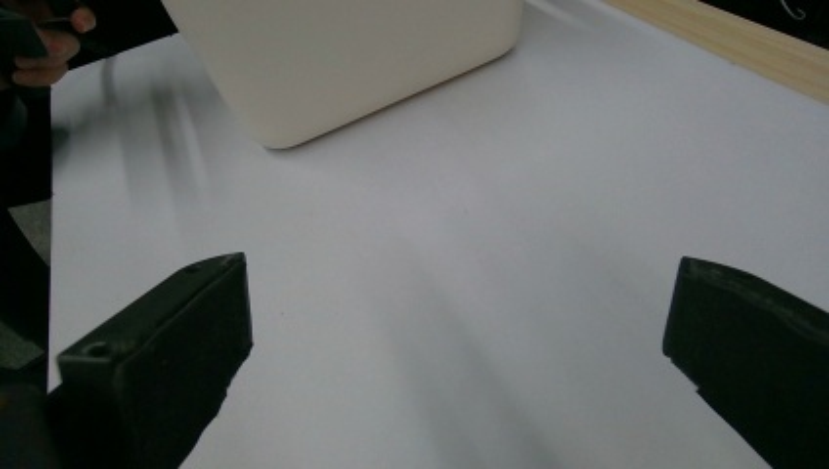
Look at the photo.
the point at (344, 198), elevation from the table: 0.000 meters
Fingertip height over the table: 0.114 meters
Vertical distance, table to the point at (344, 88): 0.037 meters
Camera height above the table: 0.208 meters
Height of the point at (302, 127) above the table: 0.019 meters
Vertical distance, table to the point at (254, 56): 0.081 meters
